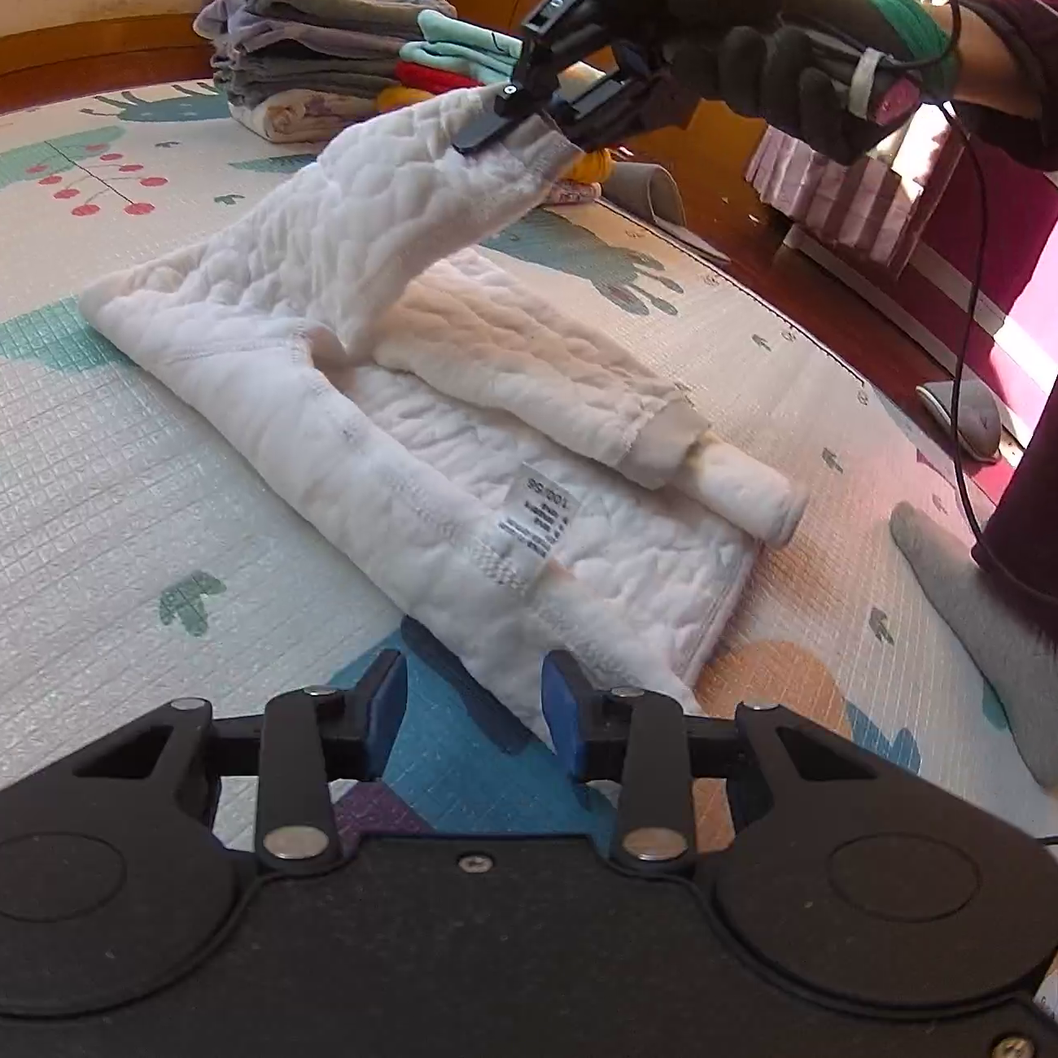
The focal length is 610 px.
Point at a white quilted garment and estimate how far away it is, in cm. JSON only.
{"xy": [390, 405], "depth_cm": 25.9}
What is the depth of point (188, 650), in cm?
17.5
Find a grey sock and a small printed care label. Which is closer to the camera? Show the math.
Grey sock: pixel (964, 596), depth ≈ 30.0 cm
Small printed care label: pixel (539, 509), depth ≈ 24.7 cm
Comparison: 24.7 < 30.0
Answer: small printed care label
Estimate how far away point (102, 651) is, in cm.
16.4
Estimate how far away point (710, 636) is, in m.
0.229
